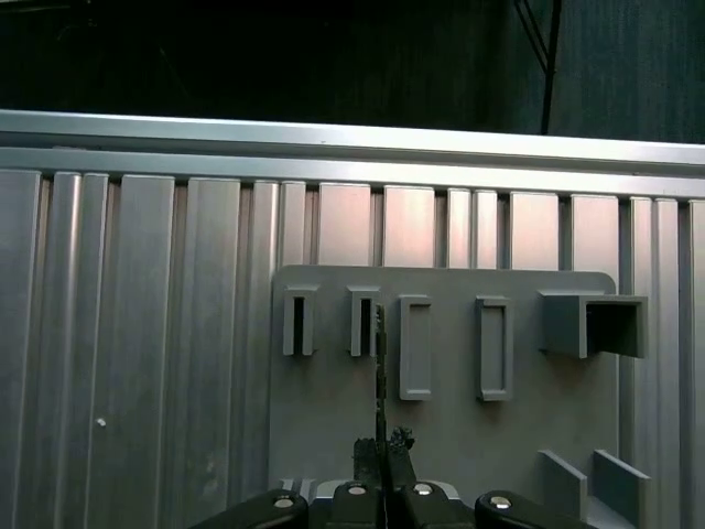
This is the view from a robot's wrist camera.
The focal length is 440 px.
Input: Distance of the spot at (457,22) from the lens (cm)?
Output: 114.3 cm from the camera.
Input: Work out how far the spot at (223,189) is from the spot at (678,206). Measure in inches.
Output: I'd say 11.4 in.
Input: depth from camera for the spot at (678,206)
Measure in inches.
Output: Estimated at 11.0 in.
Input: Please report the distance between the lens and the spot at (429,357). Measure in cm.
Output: Estimated at 24.9 cm.
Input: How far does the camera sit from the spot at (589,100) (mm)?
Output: Depth: 1151 mm.
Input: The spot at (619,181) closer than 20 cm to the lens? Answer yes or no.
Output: no
